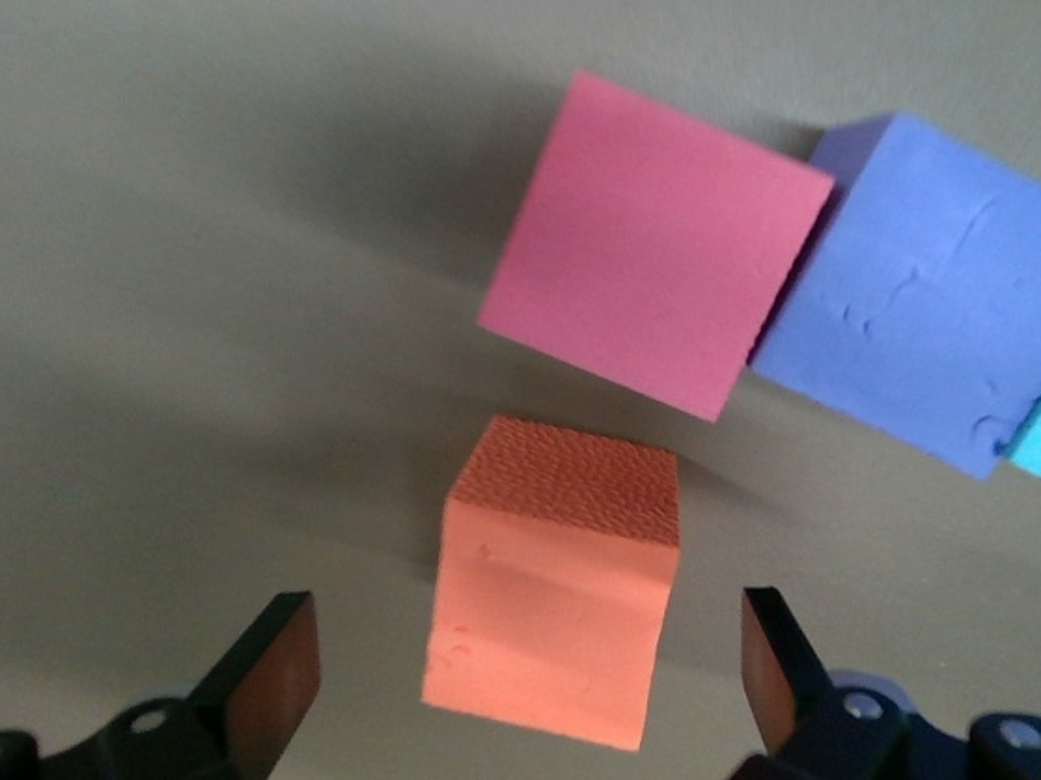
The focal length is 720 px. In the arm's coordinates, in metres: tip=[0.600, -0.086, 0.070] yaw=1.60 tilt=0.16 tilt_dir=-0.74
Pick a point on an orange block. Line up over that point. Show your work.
Orange block: at (560, 523)
Where the gripper would land: (541, 561)
Offset right in the picture ~ 0.004 m
Offset up in the picture ~ 0.010 m
Picture right, in the arm's axes = (cos(yaw), sin(yaw)) = (cos(1.60), sin(1.60)) = (-0.029, 1.000)
Picture up, in the arm's axes = (-sin(yaw), cos(yaw)) = (-1.000, -0.029)
Move = offset right * picture right + offset up * picture up = 0.004 * (-0.029, 1.000) + 0.010 * (-1.000, -0.029) = (-0.010, 0.004) m
Target = tip + move = (0.600, -0.086) + (-0.010, 0.004) = (0.590, -0.082) m
Distance to move = sqrt((-0.010)**2 + 0.004**2) = 0.011 m
Lined up before moving (within 0.02 m)? 0.011 < 0.02, so yes
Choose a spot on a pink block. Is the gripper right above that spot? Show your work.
Pink block: at (663, 228)
Where the gripper would land: (541, 561)
Offset right in the picture ~ 0.028 m
Offset up in the picture ~ 0.082 m
Picture right, in the arm's axes = (cos(yaw), sin(yaw)) = (cos(1.60), sin(1.60)) = (-0.029, 1.000)
Picture up, in the arm's axes = (-sin(yaw), cos(yaw)) = (-1.000, -0.029)
Move = offset right * picture right + offset up * picture up = 0.028 * (-0.029, 1.000) + 0.082 * (-1.000, -0.029) = (-0.083, 0.026) m
Target = tip + move = (0.600, -0.086) + (-0.083, 0.026) = (0.517, -0.060) m
Distance to move = sqrt((-0.083)**2 + 0.026**2) = 0.087 m
Lined up (within 0.02 m)? 0.087 >= 0.02, so no
